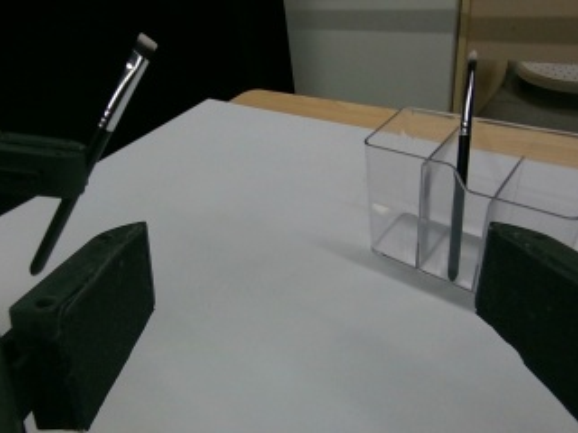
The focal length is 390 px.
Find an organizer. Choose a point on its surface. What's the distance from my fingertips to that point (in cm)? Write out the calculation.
Where the fingertips would meet: at (309, 245), depth ~ 11.2 cm
Organizer: at (537, 166), depth ~ 24.7 cm
Forward = object depth - fingertip depth = 24.7 - 11.2 = 13.5 cm
Right of the fingertips ~ 15.6 cm
Down from the fingertips ~ -4.0 cm
Distance = sqrt(forward**2 + right**2 + down**2) = sqrt(13.5**2 + 15.6**2 + (-4.0)**2) = 21.0 cm
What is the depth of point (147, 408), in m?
0.249
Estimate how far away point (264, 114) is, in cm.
56.6
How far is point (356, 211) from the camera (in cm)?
36.2
